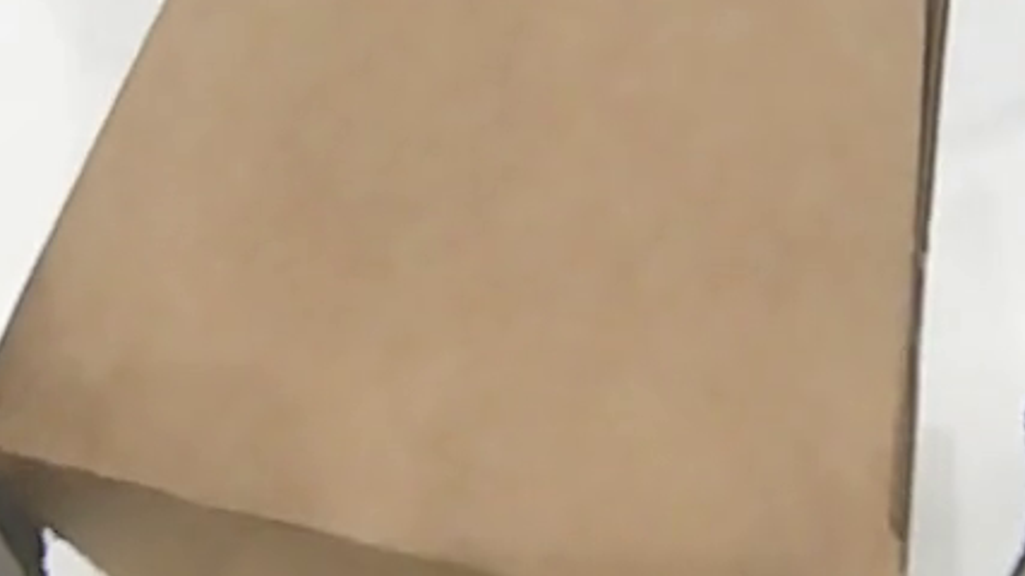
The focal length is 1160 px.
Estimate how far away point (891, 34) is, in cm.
12.4
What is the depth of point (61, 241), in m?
0.107
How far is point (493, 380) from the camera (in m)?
0.100
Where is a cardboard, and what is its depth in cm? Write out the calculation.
Position in the image: (462, 330)
Edge pixels: (51, 236), (918, 299)
Apparent span = sqrt((918 - 51)^2 + (299 - 236)^2) = 869 px
True span ≈ 8.1 cm
Distance = focal length * true span / apparent span = 1160 * 8.1 / 869 = 10.8 cm
